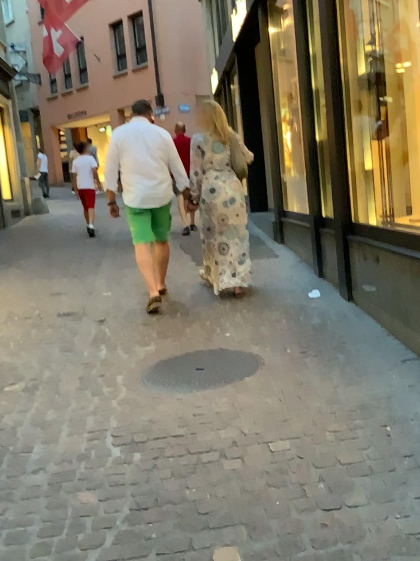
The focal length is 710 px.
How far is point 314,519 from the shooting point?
96.6 inches

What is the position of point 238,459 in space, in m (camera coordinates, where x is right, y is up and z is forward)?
(0.12, -0.74, 2.98)

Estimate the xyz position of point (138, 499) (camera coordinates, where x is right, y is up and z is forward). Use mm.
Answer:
(-271, -828, 2743)

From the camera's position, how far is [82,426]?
352cm

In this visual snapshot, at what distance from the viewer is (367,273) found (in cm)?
500

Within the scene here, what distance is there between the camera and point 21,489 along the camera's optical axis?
292cm

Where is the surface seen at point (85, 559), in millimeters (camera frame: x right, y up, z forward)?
(-412, -918, 2399)

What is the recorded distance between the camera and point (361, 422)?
10.4 feet

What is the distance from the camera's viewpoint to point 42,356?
15.6 ft

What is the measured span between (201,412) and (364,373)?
91 cm

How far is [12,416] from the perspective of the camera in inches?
146

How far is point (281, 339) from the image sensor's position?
4.58m

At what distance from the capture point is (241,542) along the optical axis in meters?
2.37
